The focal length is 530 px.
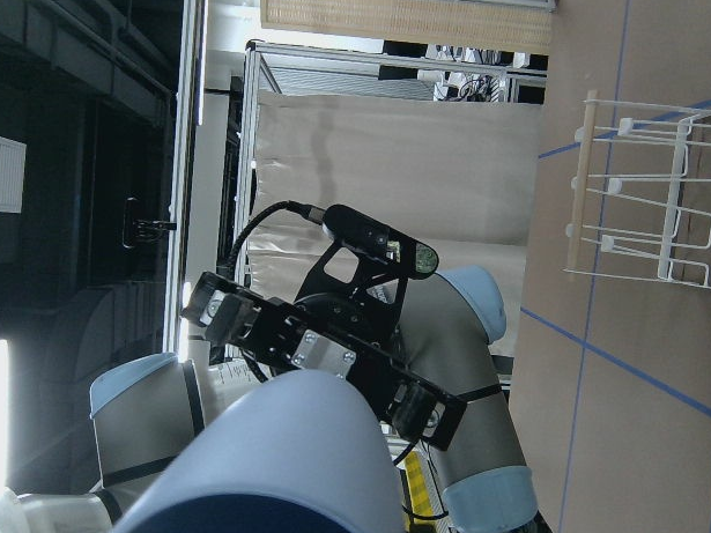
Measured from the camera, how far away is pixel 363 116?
1917 mm

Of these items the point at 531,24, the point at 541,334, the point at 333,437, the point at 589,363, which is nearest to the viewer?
the point at 333,437

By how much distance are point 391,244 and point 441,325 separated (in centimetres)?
11.5

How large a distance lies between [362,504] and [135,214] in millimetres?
1340

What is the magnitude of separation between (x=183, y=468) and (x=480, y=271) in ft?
1.28

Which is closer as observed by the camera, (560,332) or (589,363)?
(589,363)

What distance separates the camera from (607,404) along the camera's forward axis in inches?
36.44

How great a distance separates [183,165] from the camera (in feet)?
4.34

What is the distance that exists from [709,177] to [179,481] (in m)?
0.79

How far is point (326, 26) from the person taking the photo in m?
1.80

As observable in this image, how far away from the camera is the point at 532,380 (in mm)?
1294

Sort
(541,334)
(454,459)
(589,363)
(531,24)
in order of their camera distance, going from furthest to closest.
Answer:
(531,24) > (541,334) > (589,363) > (454,459)

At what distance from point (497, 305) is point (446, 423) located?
0.726ft

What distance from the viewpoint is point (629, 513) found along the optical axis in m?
0.83

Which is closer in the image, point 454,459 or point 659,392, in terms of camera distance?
point 454,459

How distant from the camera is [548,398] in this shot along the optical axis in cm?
118.8

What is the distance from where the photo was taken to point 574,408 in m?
1.05

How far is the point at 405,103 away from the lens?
75.23 inches

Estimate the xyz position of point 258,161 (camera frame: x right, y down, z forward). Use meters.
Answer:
(-0.352, -0.382, 1.931)

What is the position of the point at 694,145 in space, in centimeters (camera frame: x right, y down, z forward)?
(47.4, -17.0, 74.3)

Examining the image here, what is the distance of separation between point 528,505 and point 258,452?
0.35 meters

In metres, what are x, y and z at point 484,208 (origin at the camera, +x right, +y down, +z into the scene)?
(0.469, -0.210, 1.931)

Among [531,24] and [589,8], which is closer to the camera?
[589,8]
